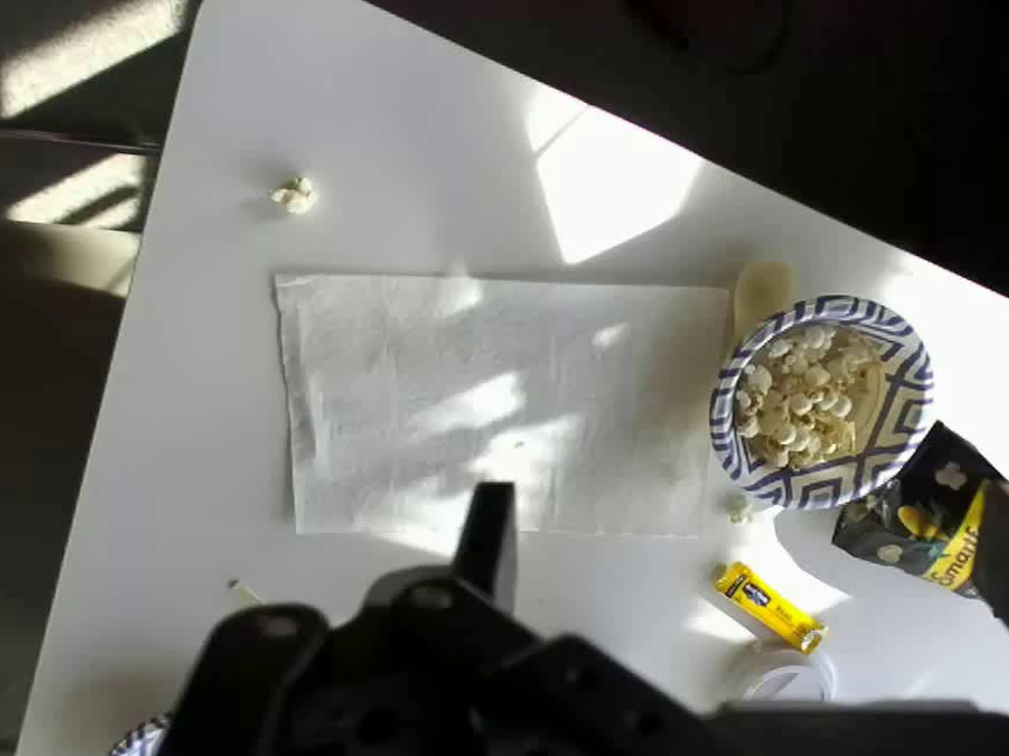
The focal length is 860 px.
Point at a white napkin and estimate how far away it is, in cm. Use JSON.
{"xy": [506, 402], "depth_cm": 56.9}
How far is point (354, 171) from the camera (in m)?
0.50
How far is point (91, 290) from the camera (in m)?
1.10
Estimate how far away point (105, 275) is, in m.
1.10
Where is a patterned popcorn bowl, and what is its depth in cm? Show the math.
Location: (904, 402)
Edges: (709, 405), (932, 399)
Span in pixels = sqrt((932 - 709)^2 + (405 - 399)^2) = 223 px
Actual span: about 15.1 cm
Distance from the camera = focal length * actual span / span in pixels = 860 * 15.1 / 223 = 58.2 cm
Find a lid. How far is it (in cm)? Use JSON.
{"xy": [787, 678], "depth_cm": 68.7}
